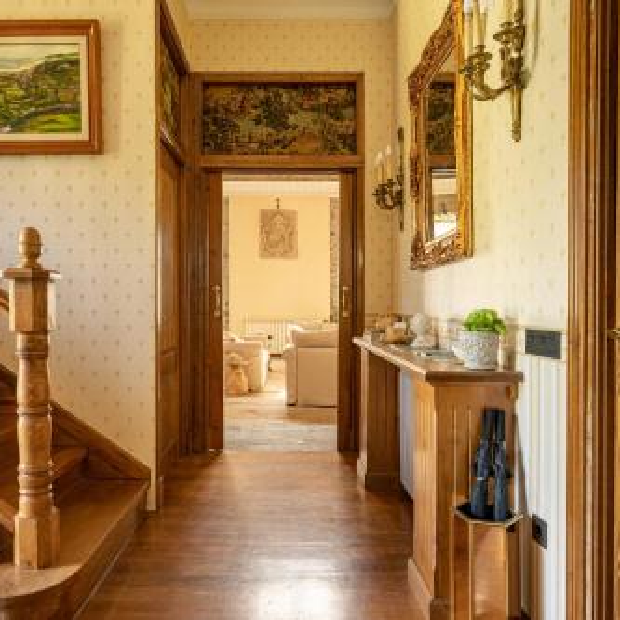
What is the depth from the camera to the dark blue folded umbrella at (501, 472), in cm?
194.4
